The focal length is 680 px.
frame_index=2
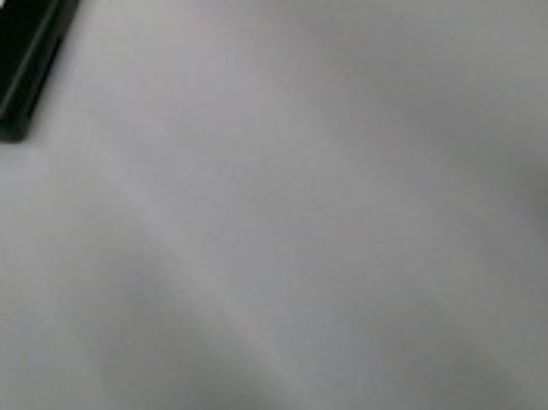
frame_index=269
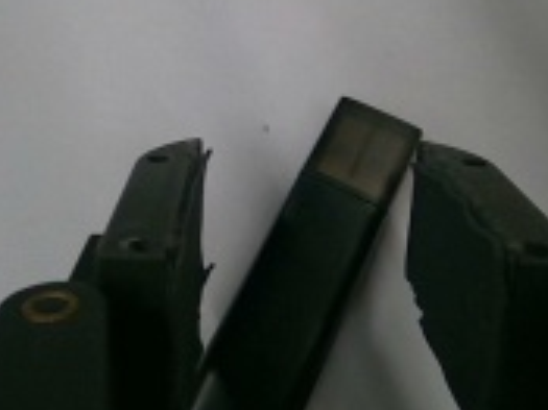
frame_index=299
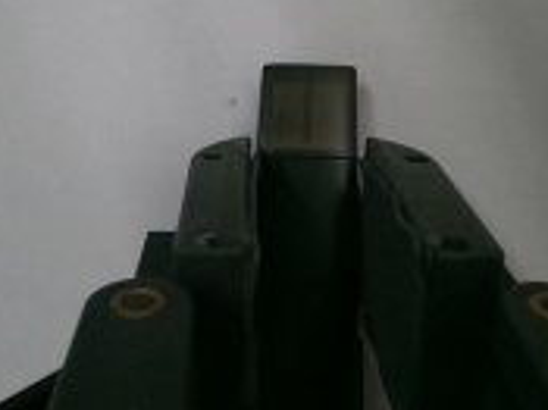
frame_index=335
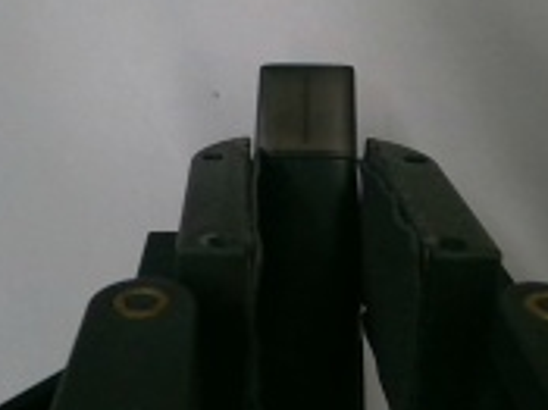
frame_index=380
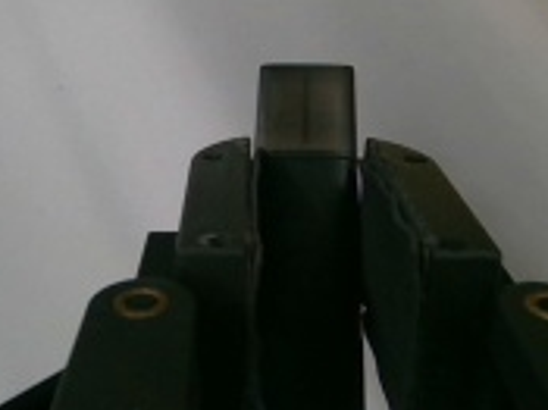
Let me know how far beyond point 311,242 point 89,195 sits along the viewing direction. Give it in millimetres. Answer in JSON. {"value_mm": 131}
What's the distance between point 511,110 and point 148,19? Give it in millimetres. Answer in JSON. {"value_mm": 128}
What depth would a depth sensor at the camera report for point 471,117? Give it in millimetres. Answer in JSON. {"value_mm": 224}
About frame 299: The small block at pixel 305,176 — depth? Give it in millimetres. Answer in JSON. {"value_mm": 90}
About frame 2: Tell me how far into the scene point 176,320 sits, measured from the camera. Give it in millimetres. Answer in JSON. {"value_mm": 135}
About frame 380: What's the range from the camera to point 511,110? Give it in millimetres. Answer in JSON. {"value_mm": 224}
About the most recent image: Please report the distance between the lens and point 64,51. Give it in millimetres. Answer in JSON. {"value_mm": 235}
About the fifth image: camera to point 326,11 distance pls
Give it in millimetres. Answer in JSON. {"value_mm": 235}
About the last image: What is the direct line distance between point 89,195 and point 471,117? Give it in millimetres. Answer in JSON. {"value_mm": 127}
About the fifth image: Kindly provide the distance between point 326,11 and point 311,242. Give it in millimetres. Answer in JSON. {"value_mm": 162}
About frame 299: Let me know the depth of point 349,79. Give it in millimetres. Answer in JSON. {"value_mm": 95}
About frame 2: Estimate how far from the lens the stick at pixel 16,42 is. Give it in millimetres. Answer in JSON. {"value_mm": 159}
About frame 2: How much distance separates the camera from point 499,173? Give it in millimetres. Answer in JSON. {"value_mm": 145}
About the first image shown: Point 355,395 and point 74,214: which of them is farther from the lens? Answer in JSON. {"value": "point 74,214"}
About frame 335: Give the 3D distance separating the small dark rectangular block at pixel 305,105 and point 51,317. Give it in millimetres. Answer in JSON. {"value_mm": 72}
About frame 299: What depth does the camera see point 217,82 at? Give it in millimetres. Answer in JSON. {"value_mm": 117}
